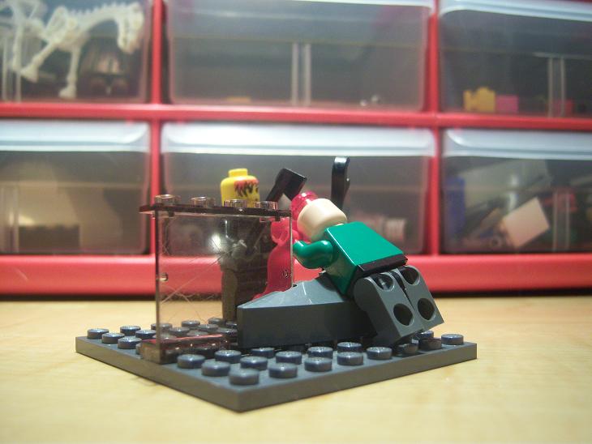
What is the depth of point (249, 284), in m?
0.116
